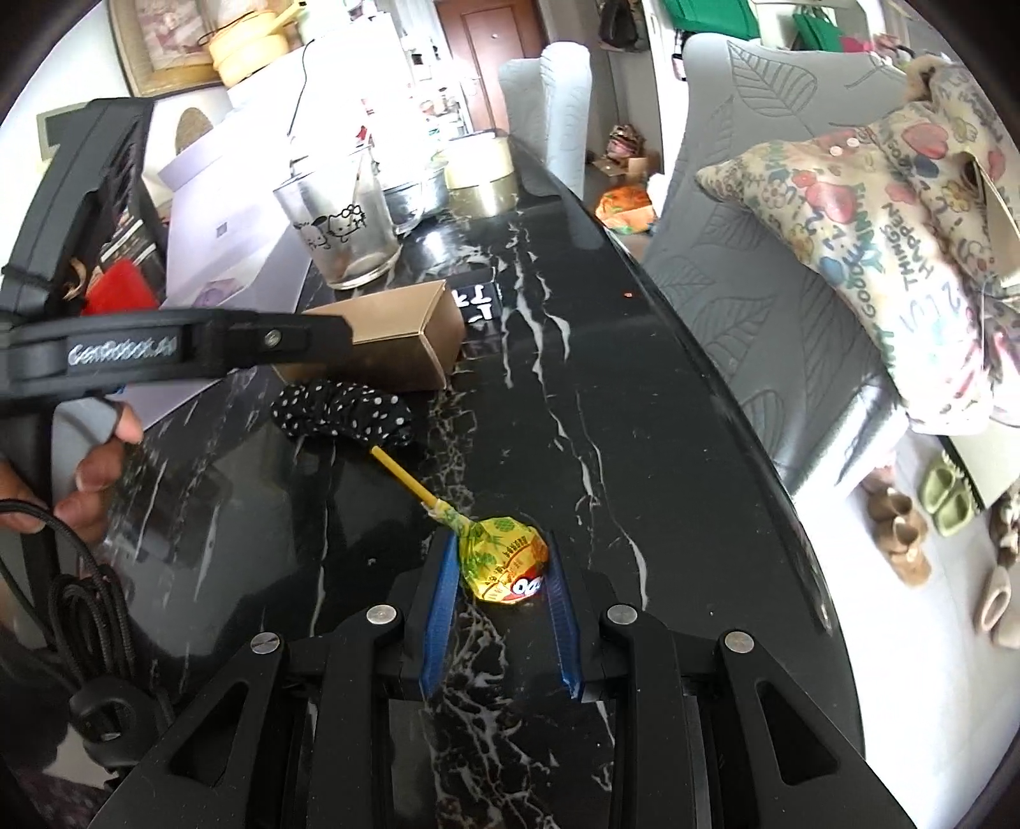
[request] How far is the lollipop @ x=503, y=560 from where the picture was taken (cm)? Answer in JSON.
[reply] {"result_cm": 10.6}
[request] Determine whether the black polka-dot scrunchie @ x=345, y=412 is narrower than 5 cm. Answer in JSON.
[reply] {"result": true}
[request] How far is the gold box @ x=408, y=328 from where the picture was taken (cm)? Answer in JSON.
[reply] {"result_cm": 16.5}
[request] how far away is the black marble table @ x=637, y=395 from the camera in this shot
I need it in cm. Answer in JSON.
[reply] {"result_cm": 16.4}
